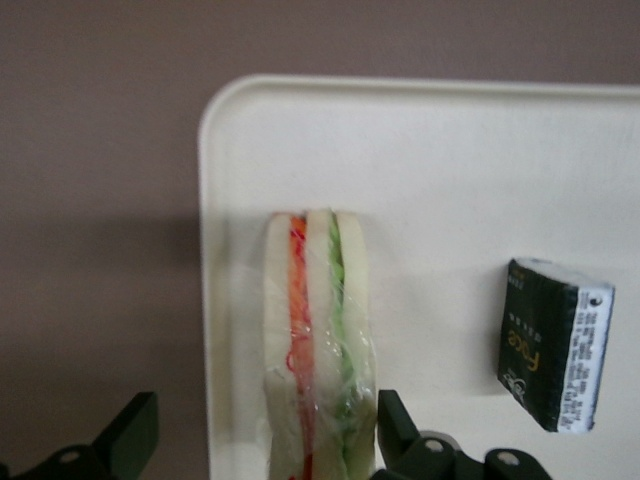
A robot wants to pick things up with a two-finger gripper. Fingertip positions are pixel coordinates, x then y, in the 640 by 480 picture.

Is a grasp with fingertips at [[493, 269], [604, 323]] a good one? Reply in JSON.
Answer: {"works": true}

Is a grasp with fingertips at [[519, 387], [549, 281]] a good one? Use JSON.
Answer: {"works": false, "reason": "too_narrow"}

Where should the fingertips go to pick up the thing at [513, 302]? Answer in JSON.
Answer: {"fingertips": [[514, 410], [555, 255]]}

